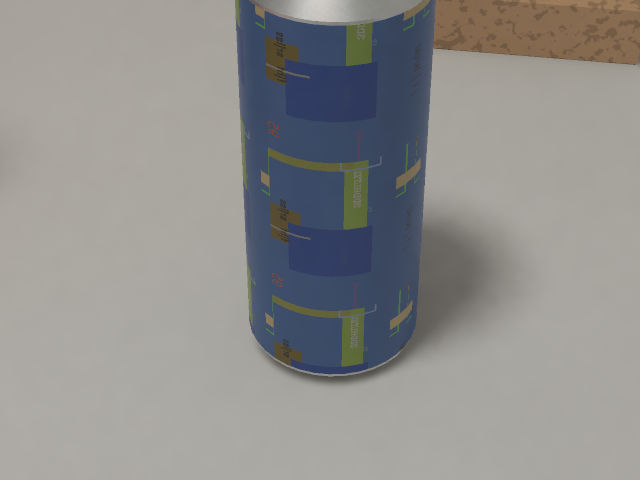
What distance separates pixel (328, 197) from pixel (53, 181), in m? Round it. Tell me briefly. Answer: I get 0.16 m.
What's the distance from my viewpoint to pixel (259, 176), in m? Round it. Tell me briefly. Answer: Somewhere near 0.40 m.
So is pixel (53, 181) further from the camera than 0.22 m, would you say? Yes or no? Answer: Yes
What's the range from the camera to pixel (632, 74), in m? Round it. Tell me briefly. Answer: The camera is 0.57 m from pixel (632, 74).
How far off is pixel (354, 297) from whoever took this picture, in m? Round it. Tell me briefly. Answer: Looks like 0.42 m.
